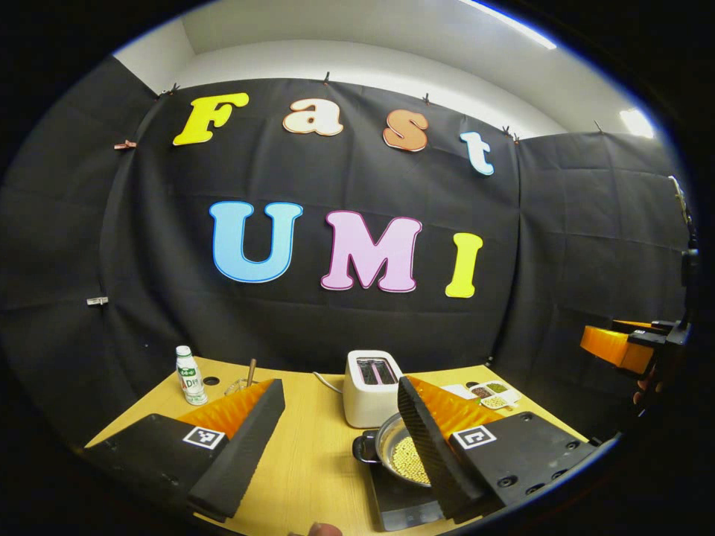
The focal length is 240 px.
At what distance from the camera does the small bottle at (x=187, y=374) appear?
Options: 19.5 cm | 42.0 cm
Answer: 42.0 cm
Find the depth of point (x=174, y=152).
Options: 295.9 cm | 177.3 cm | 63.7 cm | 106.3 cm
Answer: 63.7 cm
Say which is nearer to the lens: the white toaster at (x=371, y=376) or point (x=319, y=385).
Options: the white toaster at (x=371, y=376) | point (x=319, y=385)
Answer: the white toaster at (x=371, y=376)
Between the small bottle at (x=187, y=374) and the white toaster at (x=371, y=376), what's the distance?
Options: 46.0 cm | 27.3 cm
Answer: 46.0 cm
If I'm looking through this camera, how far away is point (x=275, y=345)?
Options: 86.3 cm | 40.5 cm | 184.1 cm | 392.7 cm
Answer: 86.3 cm
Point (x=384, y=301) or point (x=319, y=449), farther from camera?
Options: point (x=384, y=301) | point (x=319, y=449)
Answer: point (x=384, y=301)
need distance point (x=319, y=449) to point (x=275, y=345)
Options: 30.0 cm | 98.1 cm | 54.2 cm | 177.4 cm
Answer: 54.2 cm
